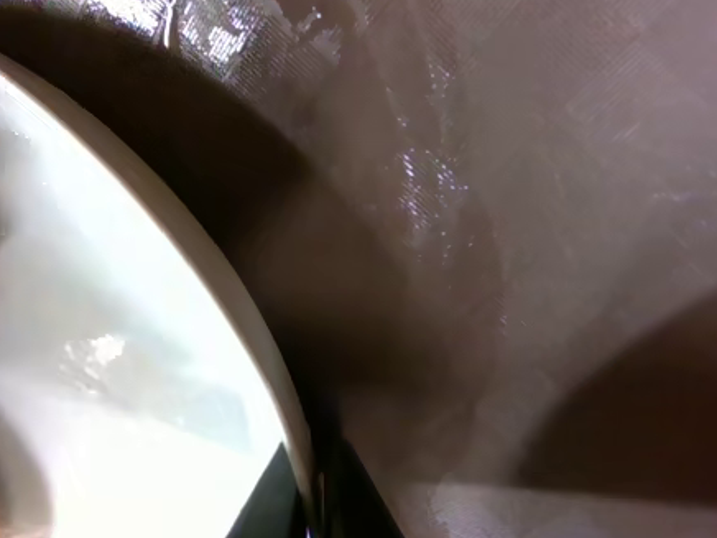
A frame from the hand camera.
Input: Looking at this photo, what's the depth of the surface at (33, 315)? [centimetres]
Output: 10.6
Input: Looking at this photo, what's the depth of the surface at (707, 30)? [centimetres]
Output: 6.4
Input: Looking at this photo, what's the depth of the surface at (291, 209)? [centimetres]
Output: 8.4
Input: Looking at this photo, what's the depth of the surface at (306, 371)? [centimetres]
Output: 9.4
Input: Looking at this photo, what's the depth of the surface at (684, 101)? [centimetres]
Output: 6.7
